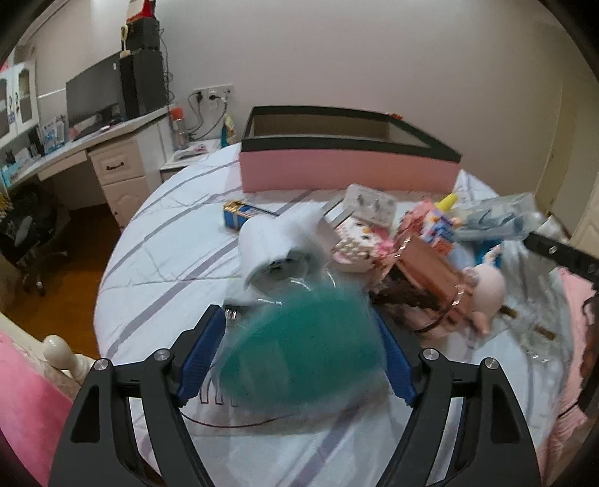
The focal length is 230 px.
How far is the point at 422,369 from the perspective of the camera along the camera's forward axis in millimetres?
63

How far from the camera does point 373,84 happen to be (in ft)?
3.658

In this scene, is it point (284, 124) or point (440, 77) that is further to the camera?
point (440, 77)

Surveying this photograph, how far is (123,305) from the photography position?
0.125 m

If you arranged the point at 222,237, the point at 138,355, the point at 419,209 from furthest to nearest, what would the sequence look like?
the point at 222,237, the point at 419,209, the point at 138,355

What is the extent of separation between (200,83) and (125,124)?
55.2cm

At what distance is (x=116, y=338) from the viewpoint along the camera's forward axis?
10.6 cm

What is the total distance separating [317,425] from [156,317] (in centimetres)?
11.2

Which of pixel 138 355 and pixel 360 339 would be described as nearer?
pixel 360 339

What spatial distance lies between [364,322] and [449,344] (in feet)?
0.272

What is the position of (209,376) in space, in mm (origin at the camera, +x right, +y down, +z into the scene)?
(-43, 66, 98)

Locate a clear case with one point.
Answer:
(300, 360)

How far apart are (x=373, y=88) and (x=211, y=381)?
1576 millimetres

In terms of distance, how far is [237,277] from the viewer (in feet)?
0.491

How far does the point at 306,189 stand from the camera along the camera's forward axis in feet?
0.801

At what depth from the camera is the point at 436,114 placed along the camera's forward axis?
4.024ft

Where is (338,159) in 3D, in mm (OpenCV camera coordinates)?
(47, -90, 225)

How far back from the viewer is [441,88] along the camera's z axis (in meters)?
1.089
